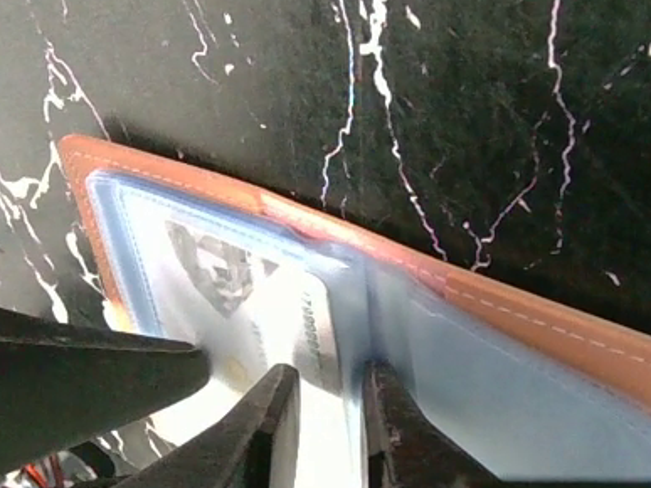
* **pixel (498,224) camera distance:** 11.2 centimeters.
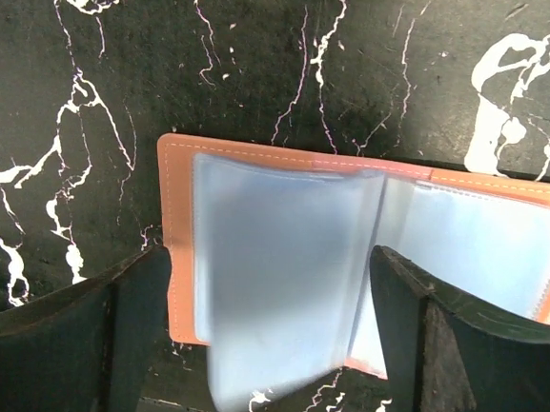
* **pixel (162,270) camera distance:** 14.2 centimeters.
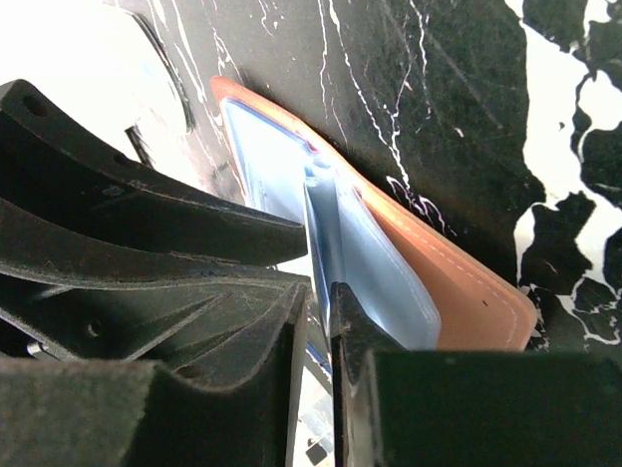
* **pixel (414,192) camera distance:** 11.6 centimeters.
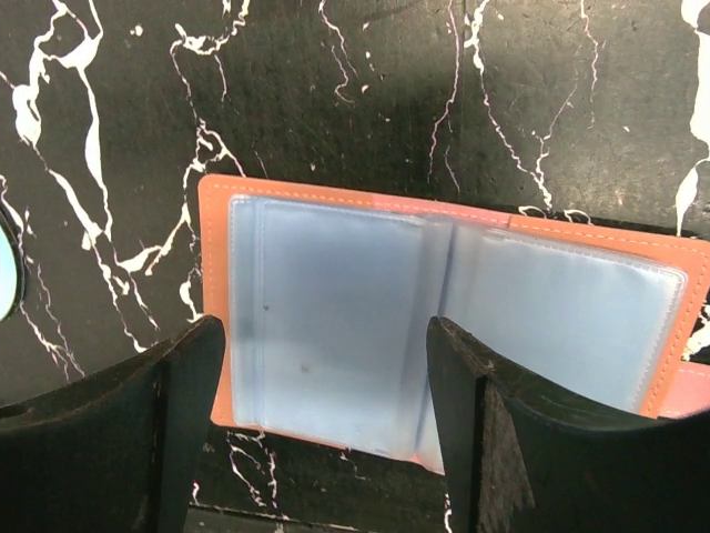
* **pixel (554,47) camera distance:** 13.0 centimeters.
